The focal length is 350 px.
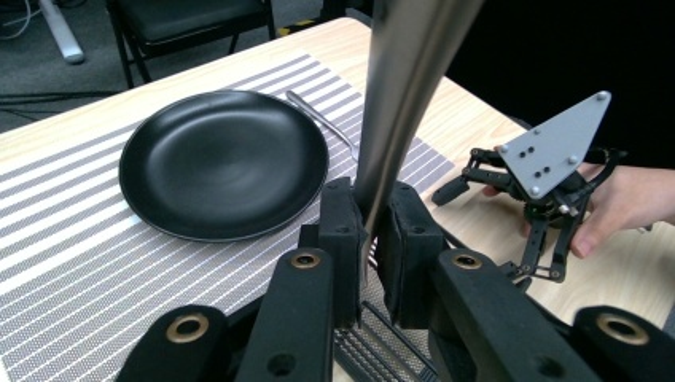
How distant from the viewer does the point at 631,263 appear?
366 mm

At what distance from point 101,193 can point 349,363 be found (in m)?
0.295

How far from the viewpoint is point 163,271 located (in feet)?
1.013

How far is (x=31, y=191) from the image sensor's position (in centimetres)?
34.2

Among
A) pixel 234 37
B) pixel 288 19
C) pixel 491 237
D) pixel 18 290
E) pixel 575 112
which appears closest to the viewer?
pixel 575 112

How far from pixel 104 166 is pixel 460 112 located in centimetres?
45.0

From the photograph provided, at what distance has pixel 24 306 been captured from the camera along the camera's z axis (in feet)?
0.918

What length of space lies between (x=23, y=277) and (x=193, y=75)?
30.5 centimetres

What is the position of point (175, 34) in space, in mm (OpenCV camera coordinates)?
(-433, -421, 919)

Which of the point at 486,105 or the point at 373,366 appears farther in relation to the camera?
the point at 486,105

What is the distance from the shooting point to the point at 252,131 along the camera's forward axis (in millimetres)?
408

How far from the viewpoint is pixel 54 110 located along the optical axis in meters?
1.244

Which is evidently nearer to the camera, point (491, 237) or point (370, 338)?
point (370, 338)

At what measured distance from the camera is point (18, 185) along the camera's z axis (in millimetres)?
344

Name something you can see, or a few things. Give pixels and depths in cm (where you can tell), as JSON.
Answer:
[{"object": "silver knife", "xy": [398, 104]}, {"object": "black plate", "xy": [223, 164], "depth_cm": 37.8}]

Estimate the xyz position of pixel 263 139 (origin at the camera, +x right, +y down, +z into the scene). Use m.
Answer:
(-0.086, -0.061, 0.403)

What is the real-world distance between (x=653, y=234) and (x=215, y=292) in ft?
1.573

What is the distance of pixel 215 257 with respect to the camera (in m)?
0.322
